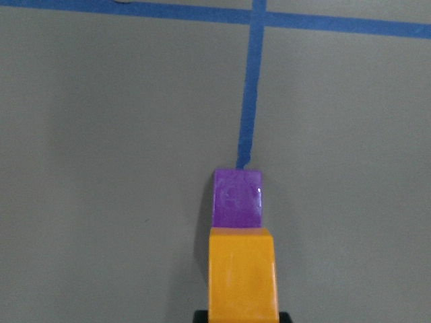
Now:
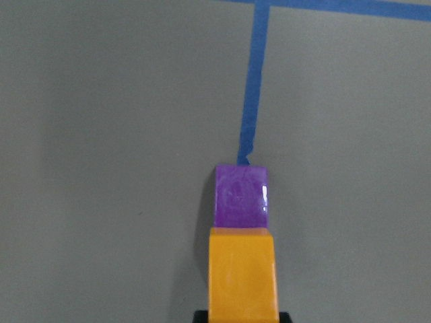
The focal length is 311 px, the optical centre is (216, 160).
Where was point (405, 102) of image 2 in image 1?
[395, 114]
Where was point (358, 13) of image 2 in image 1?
[348, 31]
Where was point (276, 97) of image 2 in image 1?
[272, 111]
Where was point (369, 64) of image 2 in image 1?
[359, 79]
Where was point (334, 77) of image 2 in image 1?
[326, 92]
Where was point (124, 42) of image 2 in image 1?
[130, 63]
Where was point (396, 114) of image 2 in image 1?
[386, 125]
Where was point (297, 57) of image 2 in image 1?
[291, 73]
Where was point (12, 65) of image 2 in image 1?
[27, 86]
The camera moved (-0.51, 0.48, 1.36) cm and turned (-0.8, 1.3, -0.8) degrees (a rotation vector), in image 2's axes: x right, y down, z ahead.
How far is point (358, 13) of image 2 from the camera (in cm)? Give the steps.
Same point in image 1: (348, 31)
Lens distortion: small
Corrected for the turn = (348, 31) rotated by (0.8, -1.3, 0.8) degrees = (342, 29)
Shift in x = 342 - 358 = -16 px
Pixels from centre = 342 - 216 = 126 px
Depth = (focal length * move right - pixels from centre * move ahead) / shift = (311 * (-0.51) - 126 * 1.36) / (-16) = (-158.61 - 171.36) / (-16) = -329.97 / (-16) = 20.6 cm
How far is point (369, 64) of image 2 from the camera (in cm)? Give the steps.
Same point in image 1: (359, 79)
Lens distortion: small
Corrected for the turn = (359, 79) rotated by (0.8, -1.3, 0.8) degrees = (352, 77)
Shift in x = 352 - 369 = -17 px
Pixels from centre = 352 - 216 = 136 px
Depth = (focal length * move right - pixels from centre * move ahead) / shift = (311 * (-0.51) - 136 * 1.36) / (-17) = (-158.61 - 184.96) / (-17) = -343.57 / (-17) = 20.2 cm
